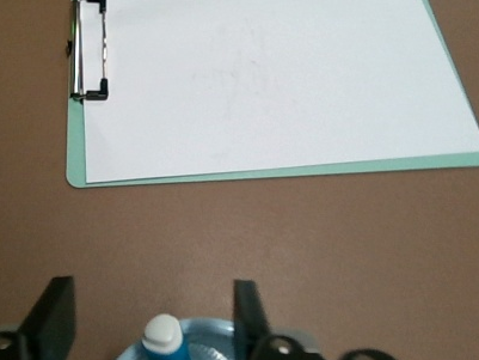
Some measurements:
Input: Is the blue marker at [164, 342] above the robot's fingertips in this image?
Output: No.
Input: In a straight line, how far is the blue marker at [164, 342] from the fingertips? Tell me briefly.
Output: 0.6 in.
